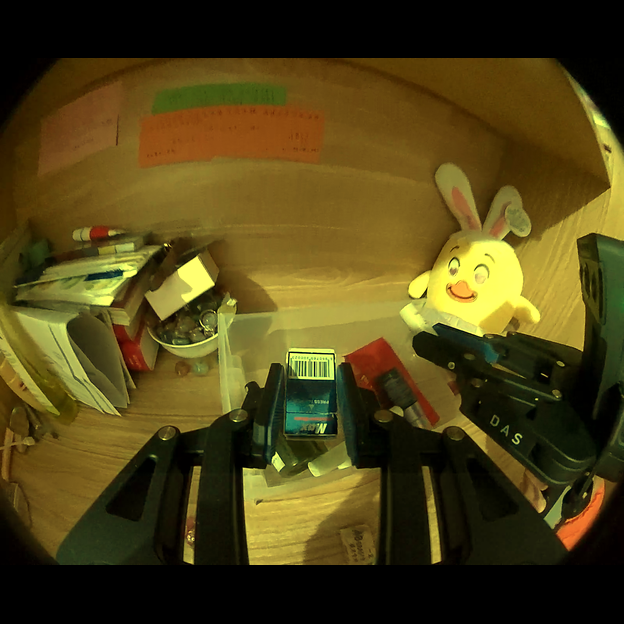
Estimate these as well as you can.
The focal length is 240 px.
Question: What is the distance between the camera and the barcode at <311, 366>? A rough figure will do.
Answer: 13 cm

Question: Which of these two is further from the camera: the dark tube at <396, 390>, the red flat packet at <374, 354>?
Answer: The red flat packet

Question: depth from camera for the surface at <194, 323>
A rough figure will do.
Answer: 22 cm

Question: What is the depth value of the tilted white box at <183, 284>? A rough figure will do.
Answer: 21 cm

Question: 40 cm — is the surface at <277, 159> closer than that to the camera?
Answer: Yes

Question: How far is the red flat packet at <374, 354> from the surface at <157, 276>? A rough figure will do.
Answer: 24 cm

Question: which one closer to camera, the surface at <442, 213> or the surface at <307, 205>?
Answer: The surface at <307, 205>

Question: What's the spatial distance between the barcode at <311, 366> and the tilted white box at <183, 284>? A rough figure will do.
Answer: 16 cm

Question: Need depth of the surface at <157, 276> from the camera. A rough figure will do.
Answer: 18 cm

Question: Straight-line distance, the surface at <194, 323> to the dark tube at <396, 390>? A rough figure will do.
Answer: 22 cm

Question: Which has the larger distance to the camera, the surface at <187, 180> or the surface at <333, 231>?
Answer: The surface at <333, 231>

